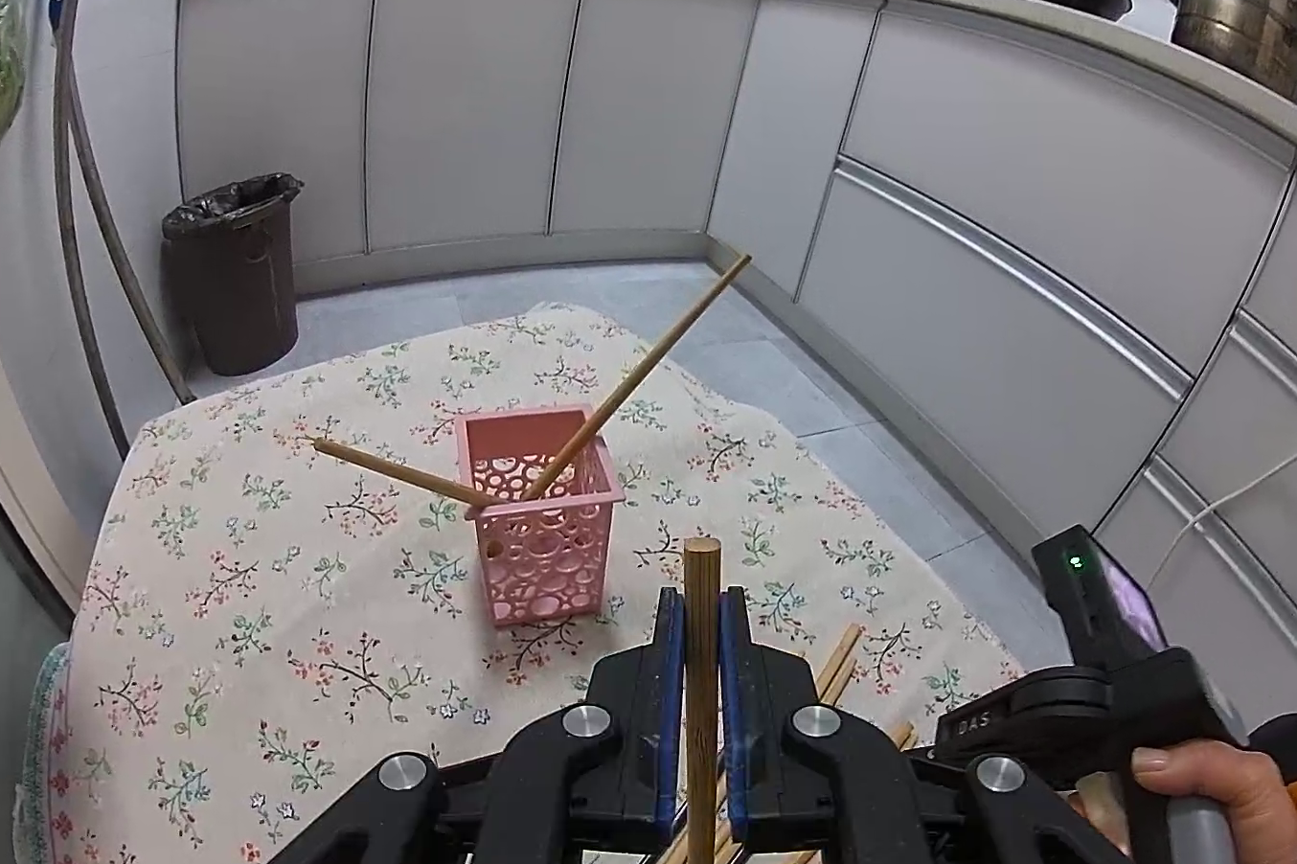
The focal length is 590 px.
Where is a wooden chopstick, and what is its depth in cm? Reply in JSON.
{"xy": [607, 409], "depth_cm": 29.3}
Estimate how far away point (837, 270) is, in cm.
104.6
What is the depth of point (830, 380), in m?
1.137
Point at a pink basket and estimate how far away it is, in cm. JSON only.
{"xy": [543, 552], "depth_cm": 29.5}
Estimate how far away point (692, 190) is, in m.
1.307
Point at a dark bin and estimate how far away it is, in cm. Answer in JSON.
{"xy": [224, 240], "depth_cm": 64.3}
